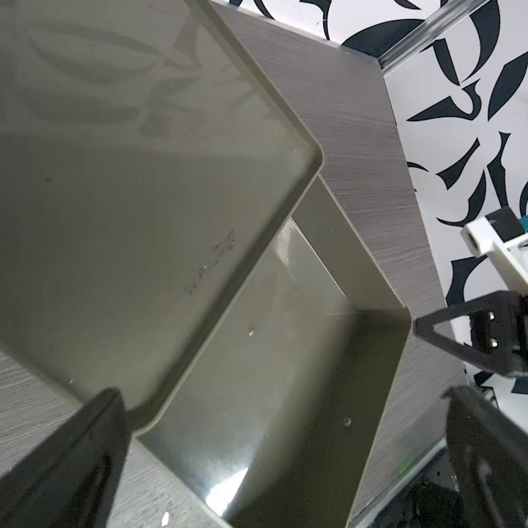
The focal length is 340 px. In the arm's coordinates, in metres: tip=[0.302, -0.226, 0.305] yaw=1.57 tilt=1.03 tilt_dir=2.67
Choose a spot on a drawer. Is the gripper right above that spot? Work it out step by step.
Drawer: at (285, 392)
Going straight down, the gripper lands at: (182, 394)
Gap right in the picture ≈ 0.112 m
Gap up in the picture ≈ -0.006 m
Picture right, in the arm's axes = (cos(yaw), sin(yaw)) = (cos(1.57), sin(1.57)) = (0.001, 1.000)
Picture up, in the arm's axes = (-sin(yaw), cos(yaw)) = (-1.000, 0.001)
Move = gap right × picture right + gap up × picture up = 0.112 × (0.001, 1.000) + (-0.006) × (-1.000, 0.001) = (0.006, 0.112) m
Target = tip + move = (0.302, -0.226) + (0.006, 0.112) = (0.308, -0.114) m
Distance to move = √(0.006² + 0.112²) = 0.112 m
Lined up (within 0.02 m)? 0.112 ≥ 0.02, so no
